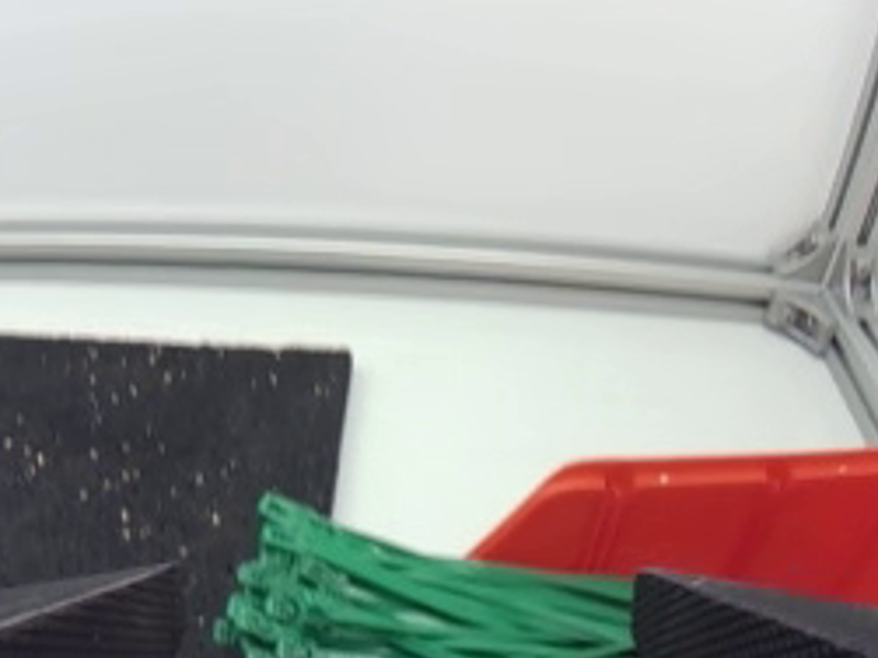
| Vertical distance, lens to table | 0.33 m |
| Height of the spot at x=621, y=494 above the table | 0.11 m |
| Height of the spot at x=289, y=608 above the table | 0.09 m |
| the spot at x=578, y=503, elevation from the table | 0.11 m |
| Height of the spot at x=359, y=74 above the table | 0.15 m |
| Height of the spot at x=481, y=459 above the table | 0.00 m |
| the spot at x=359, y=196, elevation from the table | 0.05 m |
